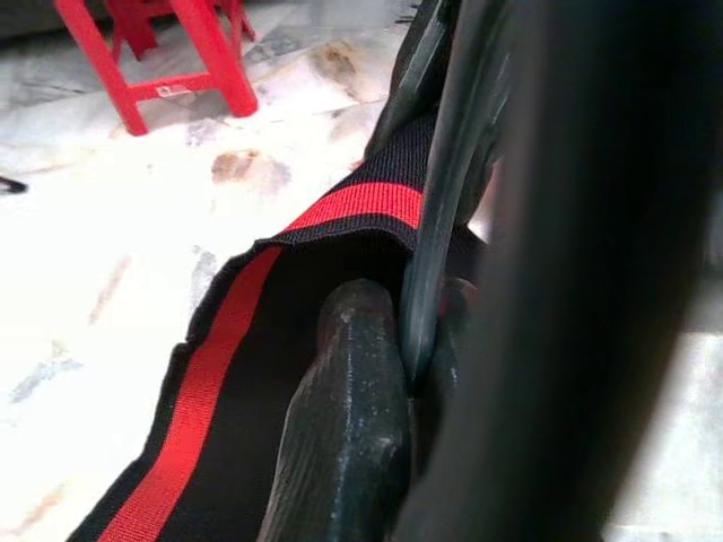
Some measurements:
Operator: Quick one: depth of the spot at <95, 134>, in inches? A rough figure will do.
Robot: 44 in
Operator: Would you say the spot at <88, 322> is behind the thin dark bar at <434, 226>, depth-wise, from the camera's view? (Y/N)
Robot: Y
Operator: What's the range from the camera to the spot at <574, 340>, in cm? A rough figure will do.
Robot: 5 cm
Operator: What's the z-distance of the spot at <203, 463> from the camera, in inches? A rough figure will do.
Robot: 4 in
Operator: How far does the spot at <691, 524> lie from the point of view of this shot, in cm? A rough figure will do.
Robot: 67 cm
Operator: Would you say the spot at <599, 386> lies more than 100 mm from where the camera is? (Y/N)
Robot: N
